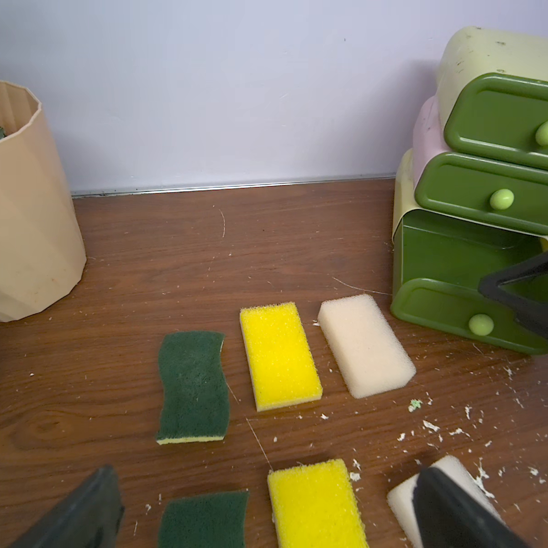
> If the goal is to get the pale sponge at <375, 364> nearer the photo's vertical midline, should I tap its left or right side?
right
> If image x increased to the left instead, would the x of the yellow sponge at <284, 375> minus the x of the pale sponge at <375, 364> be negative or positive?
positive
